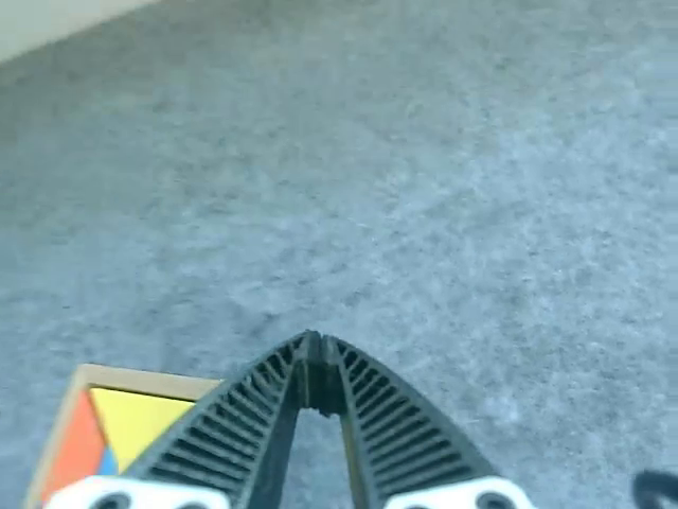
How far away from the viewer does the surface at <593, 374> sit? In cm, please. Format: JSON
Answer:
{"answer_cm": 18.5}
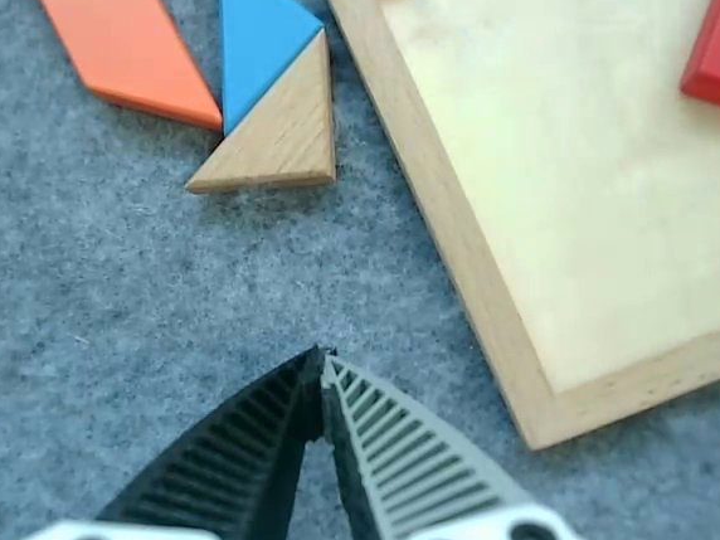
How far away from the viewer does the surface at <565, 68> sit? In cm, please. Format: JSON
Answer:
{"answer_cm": 13.0}
